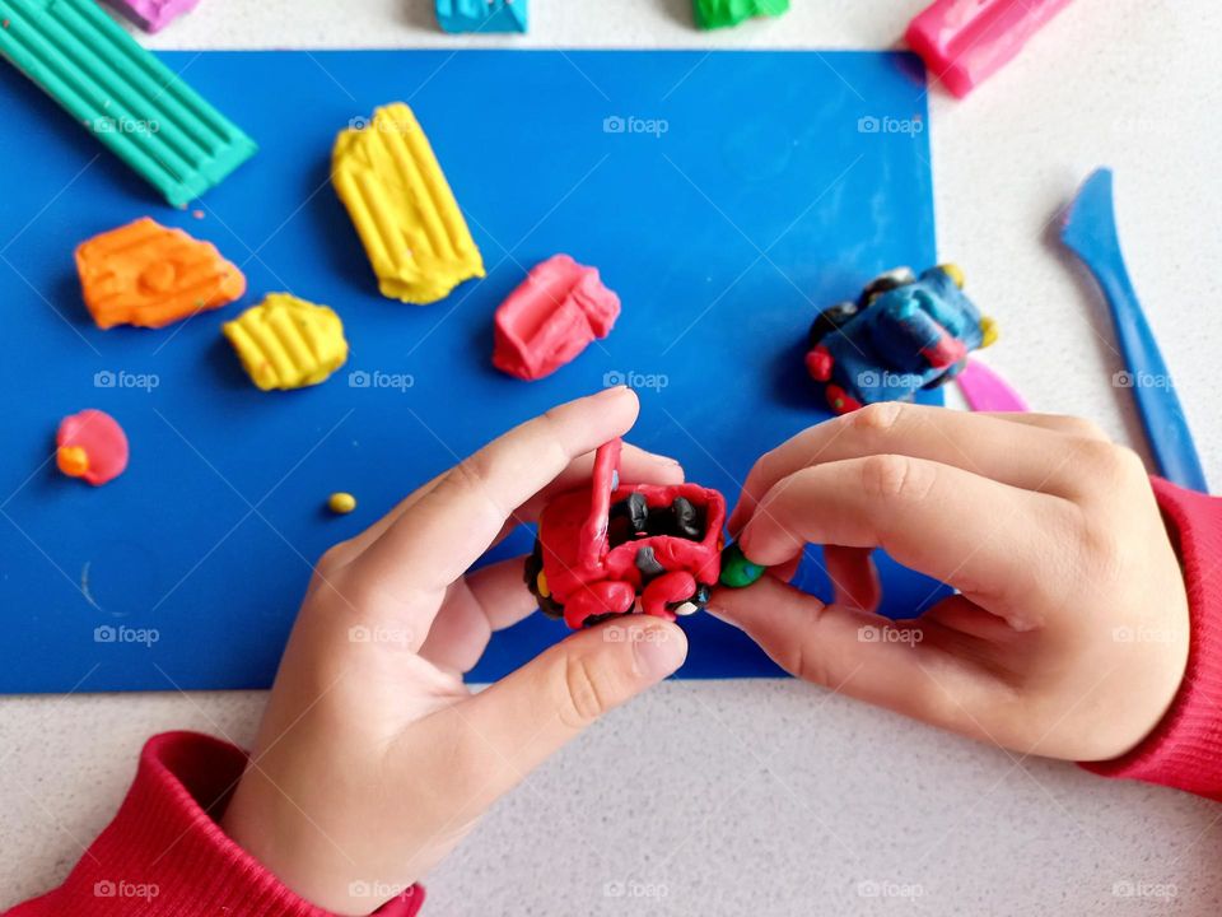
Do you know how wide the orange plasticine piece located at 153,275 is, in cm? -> 2.5 cm wide.
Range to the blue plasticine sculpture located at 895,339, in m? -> Looks like 0.306 m.
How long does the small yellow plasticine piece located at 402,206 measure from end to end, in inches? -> Best guess, 1.8 in.
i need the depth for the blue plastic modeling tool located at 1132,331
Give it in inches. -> The blue plastic modeling tool located at 1132,331 sits about 13.1 in away.
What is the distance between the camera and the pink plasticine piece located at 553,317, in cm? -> Approximately 32.3 cm.
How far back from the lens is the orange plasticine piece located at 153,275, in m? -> 0.326 m, roughly.
